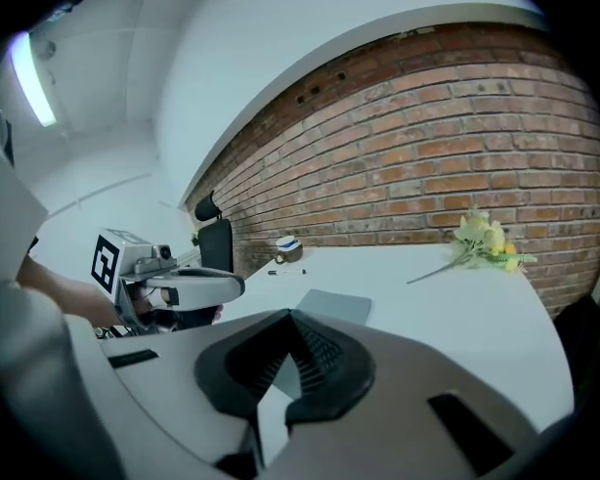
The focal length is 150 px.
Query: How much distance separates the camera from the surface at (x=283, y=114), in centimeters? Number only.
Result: 56.0
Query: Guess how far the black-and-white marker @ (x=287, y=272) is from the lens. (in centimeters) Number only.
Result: 50.3
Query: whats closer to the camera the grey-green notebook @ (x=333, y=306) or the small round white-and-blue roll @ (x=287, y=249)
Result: grey-green notebook
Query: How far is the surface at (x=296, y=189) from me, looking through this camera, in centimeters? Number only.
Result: 70.5
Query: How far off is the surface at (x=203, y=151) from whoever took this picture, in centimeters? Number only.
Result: 82.8
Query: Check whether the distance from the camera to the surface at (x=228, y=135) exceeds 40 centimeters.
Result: yes
